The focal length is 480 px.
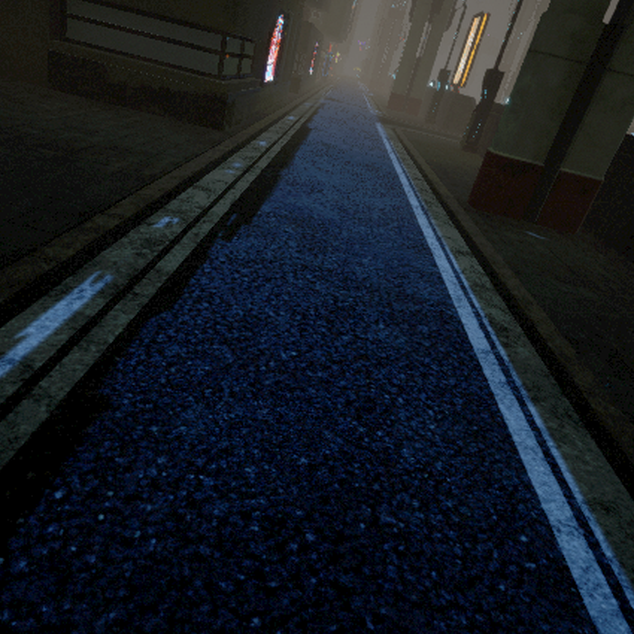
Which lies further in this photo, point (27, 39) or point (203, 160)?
point (27, 39)

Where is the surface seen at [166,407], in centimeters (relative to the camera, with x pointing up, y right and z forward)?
(-52, -88, 276)

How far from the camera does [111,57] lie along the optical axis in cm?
999

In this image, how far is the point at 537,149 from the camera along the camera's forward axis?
9012 millimetres

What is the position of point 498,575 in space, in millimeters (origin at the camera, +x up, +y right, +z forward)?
(-1221, 860, 2373)

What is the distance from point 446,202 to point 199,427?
8.16 m

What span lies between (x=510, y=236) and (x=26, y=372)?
777cm

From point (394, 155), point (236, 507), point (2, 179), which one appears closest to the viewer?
point (236, 507)

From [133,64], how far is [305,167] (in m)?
4.58

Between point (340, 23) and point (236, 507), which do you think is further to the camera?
point (340, 23)

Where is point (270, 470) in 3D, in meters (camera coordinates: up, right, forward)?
(-0.81, -0.25, 2.56)

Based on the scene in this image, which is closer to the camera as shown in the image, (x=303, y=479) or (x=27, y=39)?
(x=303, y=479)

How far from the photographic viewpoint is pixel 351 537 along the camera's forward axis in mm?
2338

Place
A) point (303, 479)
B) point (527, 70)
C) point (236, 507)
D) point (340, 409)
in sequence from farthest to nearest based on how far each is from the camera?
point (527, 70)
point (340, 409)
point (303, 479)
point (236, 507)

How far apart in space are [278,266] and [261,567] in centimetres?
323

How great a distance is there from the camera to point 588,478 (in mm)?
3171

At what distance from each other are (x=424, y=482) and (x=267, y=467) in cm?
90

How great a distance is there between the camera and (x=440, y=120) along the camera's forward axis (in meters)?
27.5

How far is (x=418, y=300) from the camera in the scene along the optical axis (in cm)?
499

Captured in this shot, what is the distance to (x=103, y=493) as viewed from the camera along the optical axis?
220 cm

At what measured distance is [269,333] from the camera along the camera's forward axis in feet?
12.2

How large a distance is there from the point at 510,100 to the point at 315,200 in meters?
4.57

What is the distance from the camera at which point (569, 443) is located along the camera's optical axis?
344 centimetres
